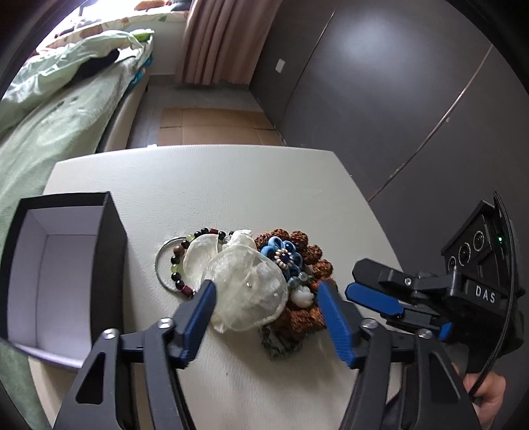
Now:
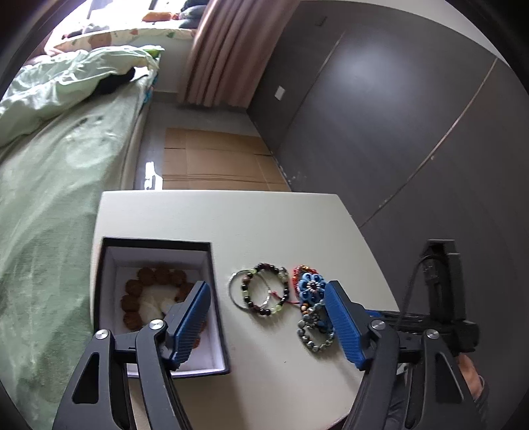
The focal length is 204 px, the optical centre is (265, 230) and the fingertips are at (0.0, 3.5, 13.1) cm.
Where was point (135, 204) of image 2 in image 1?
[80, 170]
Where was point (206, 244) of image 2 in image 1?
[104, 194]
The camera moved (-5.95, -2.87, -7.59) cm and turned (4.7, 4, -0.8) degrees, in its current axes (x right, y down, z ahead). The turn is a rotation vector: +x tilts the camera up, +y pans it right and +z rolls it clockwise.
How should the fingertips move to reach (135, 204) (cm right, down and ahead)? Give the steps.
Match in image 1: (80, 170)
Lens distortion: too large to triangulate
Estimated depth: about 22.4 cm
Right of the camera: about -16.8 cm
Down from the camera: about -3.3 cm
Offset = (right, down, depth) - fingertips = (-16.8, -3.3, 22.4) - (0.0, 3.5, 13.1) = (-16.8, -6.8, 9.3) cm
Would closing now pinch that exact spot? no
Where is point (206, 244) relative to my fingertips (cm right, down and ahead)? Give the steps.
Match in image 1: (104, 194)
Lens distortion: too large to triangulate
Estimated depth: about 17.4 cm
Right of the camera: about -5.2 cm
Down from the camera: about 1.2 cm
Offset = (right, down, depth) - fingertips = (-5.2, 1.2, 17.4) - (0.0, 3.5, 13.1) = (-5.2, -2.3, 4.3) cm
Would closing now pinch that exact spot? no
